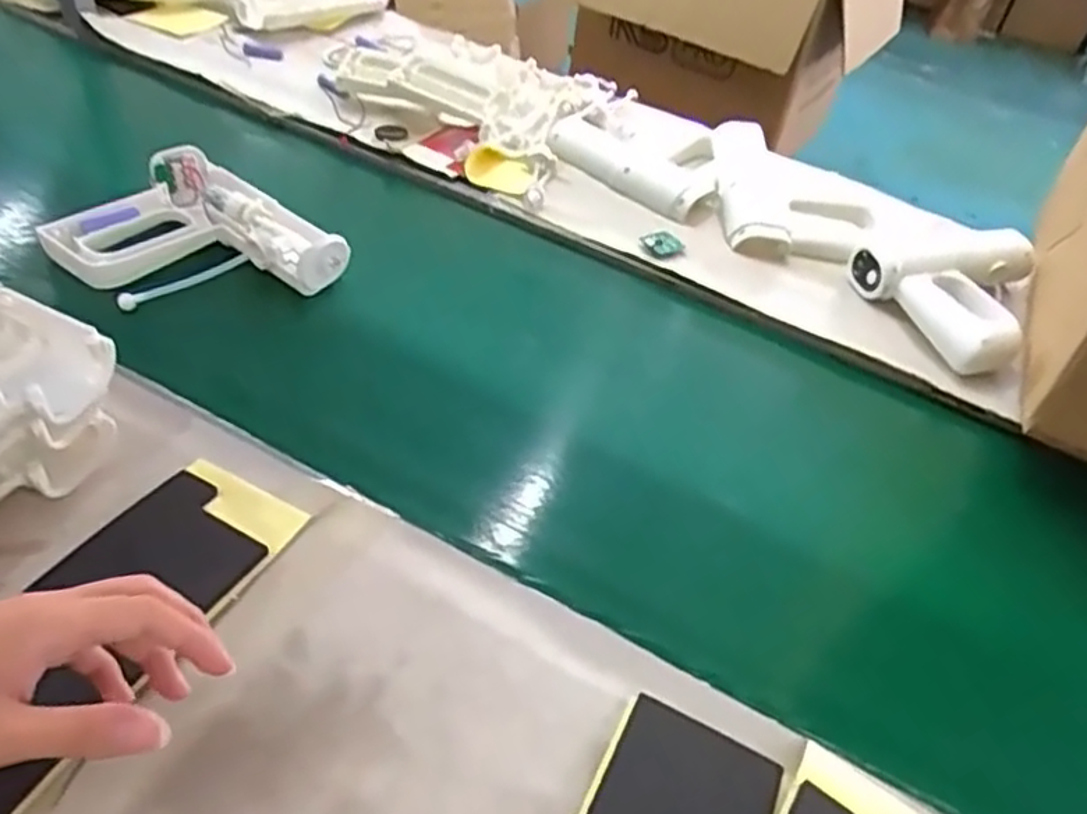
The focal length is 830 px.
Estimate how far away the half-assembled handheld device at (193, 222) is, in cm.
76.2
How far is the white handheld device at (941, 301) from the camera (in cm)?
85.7
